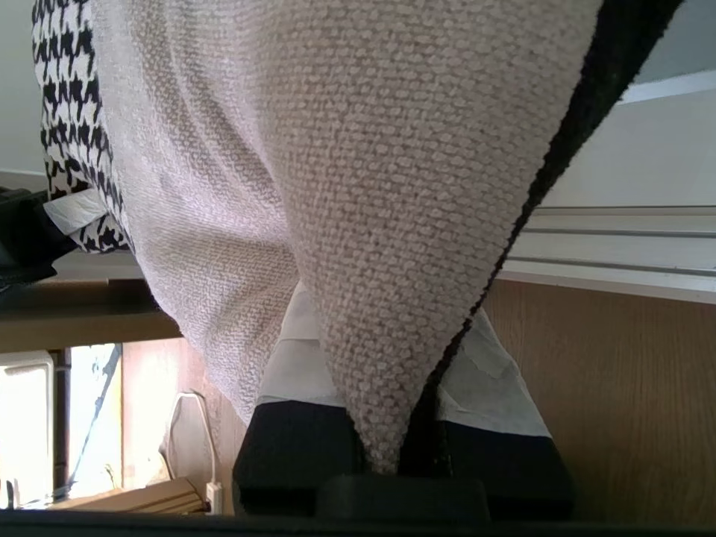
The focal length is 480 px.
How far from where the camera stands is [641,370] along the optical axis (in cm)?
63.8

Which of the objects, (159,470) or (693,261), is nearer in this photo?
(693,261)

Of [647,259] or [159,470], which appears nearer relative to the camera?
[647,259]

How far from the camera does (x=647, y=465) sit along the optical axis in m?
0.635

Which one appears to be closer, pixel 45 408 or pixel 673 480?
pixel 673 480

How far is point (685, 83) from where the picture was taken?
522 mm

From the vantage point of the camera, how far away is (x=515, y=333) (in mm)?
761

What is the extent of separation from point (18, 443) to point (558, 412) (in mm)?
2800

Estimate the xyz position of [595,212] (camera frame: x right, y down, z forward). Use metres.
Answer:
(0.285, -0.068, 0.597)

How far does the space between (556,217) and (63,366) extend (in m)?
2.767

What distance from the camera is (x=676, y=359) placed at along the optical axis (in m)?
0.609

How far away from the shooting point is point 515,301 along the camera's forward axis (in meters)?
0.759

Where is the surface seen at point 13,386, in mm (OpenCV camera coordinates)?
(-1821, 624, 2424)

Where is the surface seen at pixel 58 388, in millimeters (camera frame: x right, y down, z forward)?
(-1649, 662, 2547)

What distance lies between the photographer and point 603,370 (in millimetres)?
670

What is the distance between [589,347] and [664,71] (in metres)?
0.354

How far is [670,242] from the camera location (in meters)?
0.545

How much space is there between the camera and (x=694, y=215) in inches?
20.75

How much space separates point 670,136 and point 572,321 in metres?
0.274

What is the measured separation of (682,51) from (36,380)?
116.97 inches

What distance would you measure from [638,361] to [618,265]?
0.145 metres
